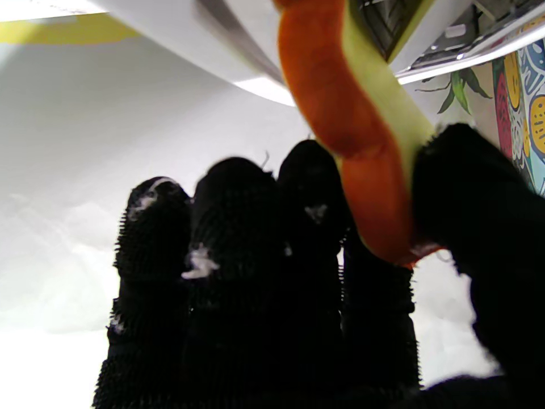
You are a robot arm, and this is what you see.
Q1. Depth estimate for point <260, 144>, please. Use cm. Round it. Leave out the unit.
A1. 59

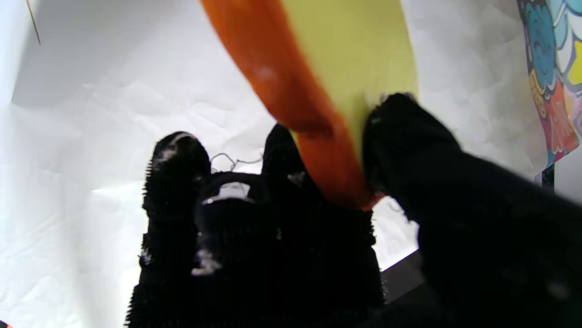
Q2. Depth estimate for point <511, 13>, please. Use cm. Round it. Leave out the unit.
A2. 70

